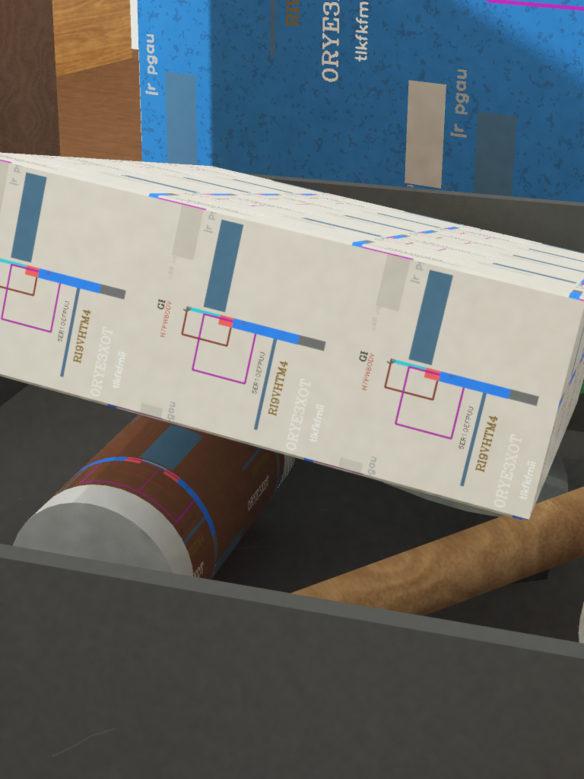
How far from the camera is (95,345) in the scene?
37.8 cm

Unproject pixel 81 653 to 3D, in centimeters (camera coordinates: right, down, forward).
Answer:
(-5.4, 6.8, 37.1)

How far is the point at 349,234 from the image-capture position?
0.380 meters

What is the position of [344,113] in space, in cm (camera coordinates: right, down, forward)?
(3.8, -19.6, 101.8)

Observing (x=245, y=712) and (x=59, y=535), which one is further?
(x=59, y=535)

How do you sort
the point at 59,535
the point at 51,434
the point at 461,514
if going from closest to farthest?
the point at 59,535 < the point at 461,514 < the point at 51,434

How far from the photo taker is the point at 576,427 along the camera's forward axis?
2.392 ft

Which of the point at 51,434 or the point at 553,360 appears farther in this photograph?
the point at 51,434

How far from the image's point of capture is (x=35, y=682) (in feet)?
1.245

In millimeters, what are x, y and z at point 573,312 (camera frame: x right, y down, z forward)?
(68, -19, 346)

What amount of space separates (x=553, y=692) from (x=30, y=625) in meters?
0.135

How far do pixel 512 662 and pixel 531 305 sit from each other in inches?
3.37

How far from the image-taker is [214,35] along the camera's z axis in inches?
41.53

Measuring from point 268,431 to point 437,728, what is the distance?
0.085 metres

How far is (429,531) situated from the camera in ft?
2.064

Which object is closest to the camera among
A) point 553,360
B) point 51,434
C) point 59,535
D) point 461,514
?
point 553,360

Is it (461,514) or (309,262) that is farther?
(461,514)

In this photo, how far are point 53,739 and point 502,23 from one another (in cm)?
67.2

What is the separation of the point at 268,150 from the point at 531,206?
402mm

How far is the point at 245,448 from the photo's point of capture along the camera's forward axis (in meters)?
0.582

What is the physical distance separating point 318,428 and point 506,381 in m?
0.049

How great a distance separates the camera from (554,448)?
41.5cm

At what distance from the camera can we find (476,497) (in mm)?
358
